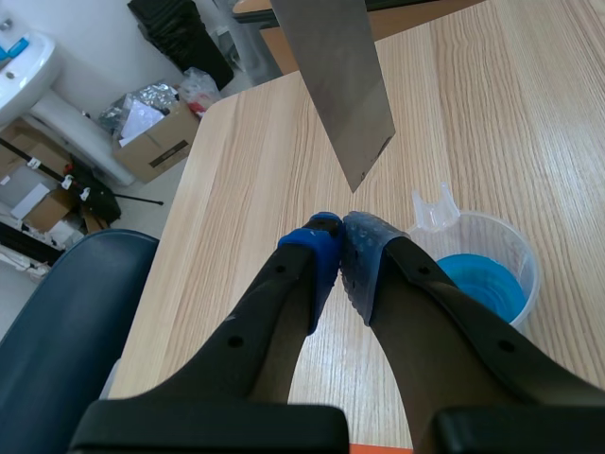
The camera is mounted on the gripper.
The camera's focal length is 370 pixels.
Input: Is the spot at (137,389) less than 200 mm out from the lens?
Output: nope
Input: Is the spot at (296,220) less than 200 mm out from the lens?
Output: nope
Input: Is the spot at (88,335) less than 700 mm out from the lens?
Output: yep
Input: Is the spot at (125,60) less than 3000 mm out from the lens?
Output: yep
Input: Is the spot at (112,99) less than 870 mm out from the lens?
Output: nope
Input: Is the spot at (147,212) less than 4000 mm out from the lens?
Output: yep
